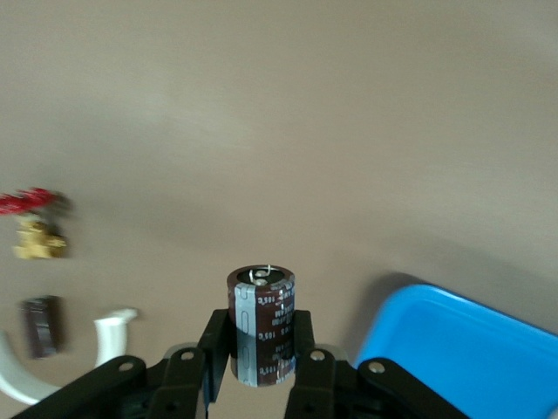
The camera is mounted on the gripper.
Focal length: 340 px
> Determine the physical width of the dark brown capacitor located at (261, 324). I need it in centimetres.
The true width of the dark brown capacitor located at (261, 324) is 2.5 centimetres.
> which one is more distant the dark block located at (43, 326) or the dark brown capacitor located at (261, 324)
Ranking the dark block located at (43, 326) and the dark brown capacitor located at (261, 324) by depth, the farther comes out as the dark block.
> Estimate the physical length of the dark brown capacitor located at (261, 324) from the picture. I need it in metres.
Measured end to end, the dark brown capacitor located at (261, 324) is approximately 0.051 metres.
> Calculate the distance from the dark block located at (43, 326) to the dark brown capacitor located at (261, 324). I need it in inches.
Measured in 3D, the distance from the dark block located at (43, 326) to the dark brown capacitor located at (261, 324) is 13.5 inches.
